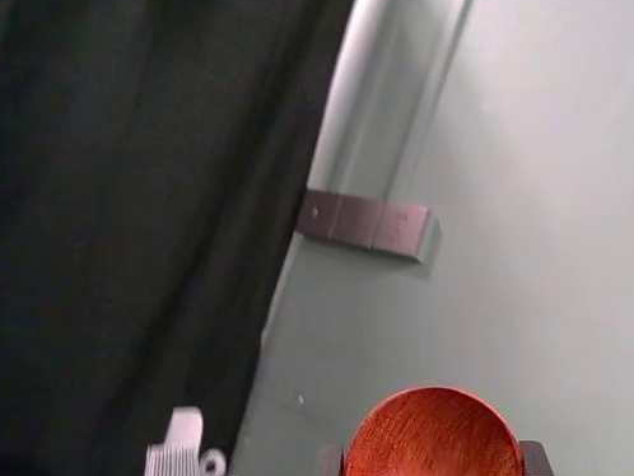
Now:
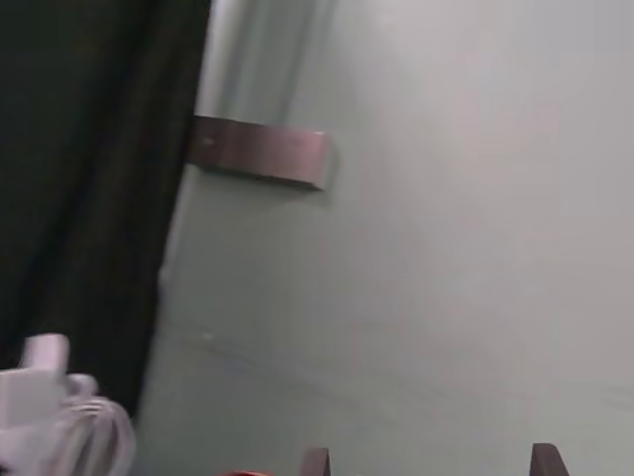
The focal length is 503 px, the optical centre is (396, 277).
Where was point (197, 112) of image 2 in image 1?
[309, 186]
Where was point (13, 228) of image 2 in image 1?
[143, 287]
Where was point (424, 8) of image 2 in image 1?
[530, 93]
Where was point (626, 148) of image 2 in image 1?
out of view
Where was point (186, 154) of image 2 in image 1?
[295, 224]
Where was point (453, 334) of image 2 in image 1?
[551, 419]
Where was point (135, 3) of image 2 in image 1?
[265, 91]
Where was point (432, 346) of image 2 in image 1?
[527, 430]
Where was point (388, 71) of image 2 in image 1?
[492, 152]
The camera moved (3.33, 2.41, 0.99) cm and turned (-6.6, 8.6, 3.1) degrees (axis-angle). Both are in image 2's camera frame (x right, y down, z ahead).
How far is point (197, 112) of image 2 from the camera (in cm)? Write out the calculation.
Match in image 1: (309, 186)
Lens distortion: small
With the camera's turn undone = (309, 186) rotated by (6.6, -8.6, -3.1) degrees = (218, 127)
Parallax in x = 218 - 197 = 21 px
Pixels from centre = 218 - 396 = -178 px
Depth = (focal length * move right - pixels from centre * move ahead) / parallax = (503 * 3.33 - (-178) * 0.99) / 21 = (1674.99 - (-176.22)) / 21 = 1851.21 / 21 = 88.2 cm
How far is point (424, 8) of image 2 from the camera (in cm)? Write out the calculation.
Match in image 1: (530, 93)
Lens distortion: small
With the camera's turn undone = (530, 93) rotated by (6.6, -8.6, -3.1) degrees = (444, 25)
Parallax in x = 444 - 424 = 20 px
Pixels from centre = 444 - 396 = 48 px
Depth = (focal length * move right - pixels from centre * move ahead) / parallax = (503 * 3.33 - 48 * 0.99) / 20 = (1674.99 - 47.52) / 20 = 1627.47 / 20 = 81.4 cm
